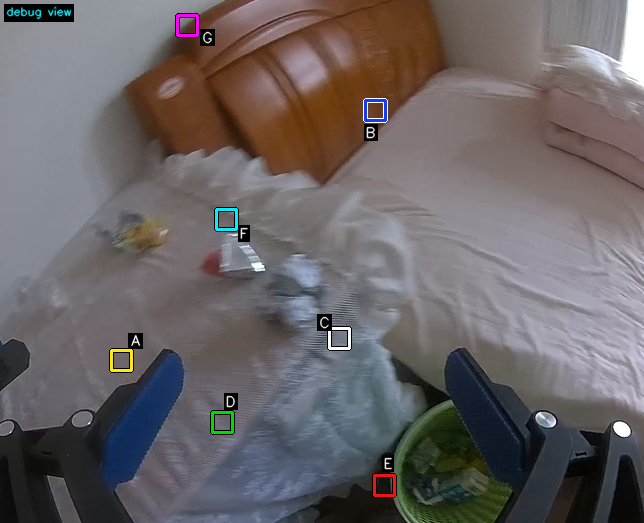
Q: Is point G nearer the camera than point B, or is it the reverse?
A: Point G.
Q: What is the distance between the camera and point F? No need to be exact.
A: Roughly 41 cm.
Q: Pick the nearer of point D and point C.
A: Point D.
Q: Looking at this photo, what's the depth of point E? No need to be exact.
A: Roughly 74 cm.
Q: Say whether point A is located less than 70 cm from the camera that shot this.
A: Yes.
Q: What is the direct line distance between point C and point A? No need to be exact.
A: Roughly 26 cm.
